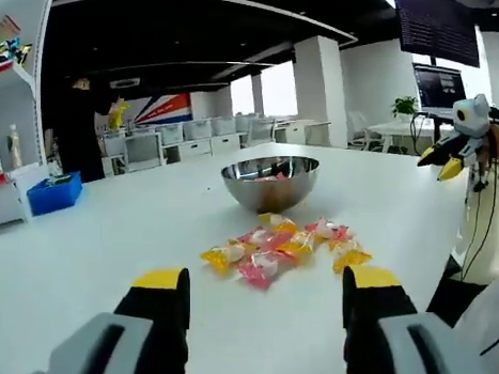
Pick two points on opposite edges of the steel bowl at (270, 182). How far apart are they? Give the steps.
True size: about 16.1 cm
Edges: (227, 190), (315, 180)
Size in pixels = sqrt((315 - 227)^2 + (190 - 180)^2) = 89 px
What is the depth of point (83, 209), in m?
0.507
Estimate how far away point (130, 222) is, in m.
0.429
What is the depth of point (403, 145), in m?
2.329
